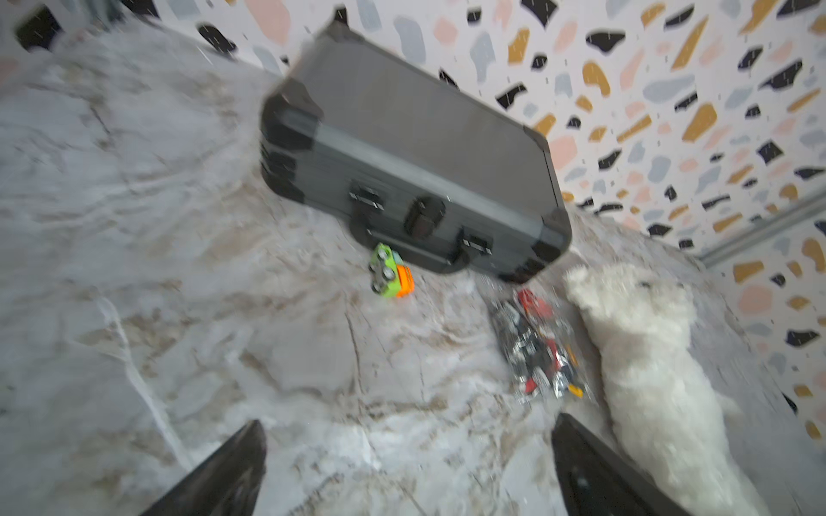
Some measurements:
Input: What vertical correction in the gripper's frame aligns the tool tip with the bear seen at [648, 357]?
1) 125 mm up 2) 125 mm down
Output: 2)
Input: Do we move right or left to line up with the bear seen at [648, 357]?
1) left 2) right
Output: 2)
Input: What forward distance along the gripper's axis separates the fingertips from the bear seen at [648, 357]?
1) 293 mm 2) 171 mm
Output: 2)
